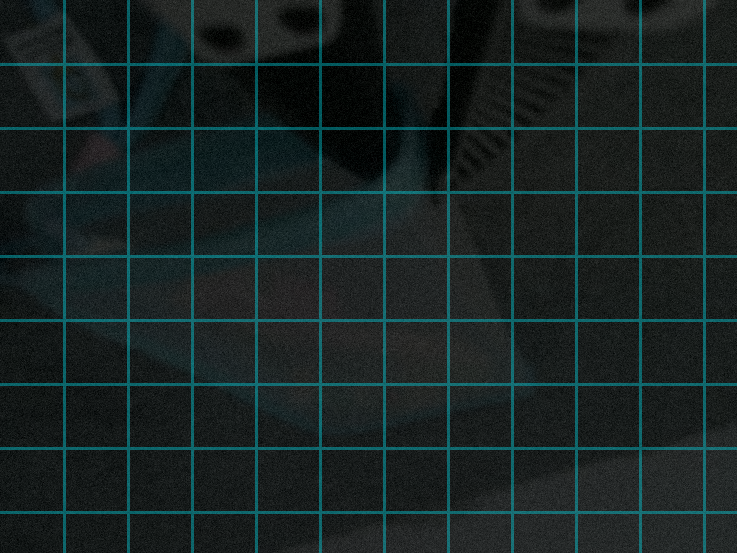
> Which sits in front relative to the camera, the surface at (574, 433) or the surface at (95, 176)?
surface at (95, 176)
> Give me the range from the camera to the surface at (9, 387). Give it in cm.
23.1
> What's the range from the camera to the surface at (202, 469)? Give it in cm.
29.0
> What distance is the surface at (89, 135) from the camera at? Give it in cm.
17.5
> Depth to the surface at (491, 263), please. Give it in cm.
23.3
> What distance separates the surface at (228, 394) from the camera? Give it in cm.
25.9
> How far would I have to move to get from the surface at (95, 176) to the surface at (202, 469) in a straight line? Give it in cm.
20.1
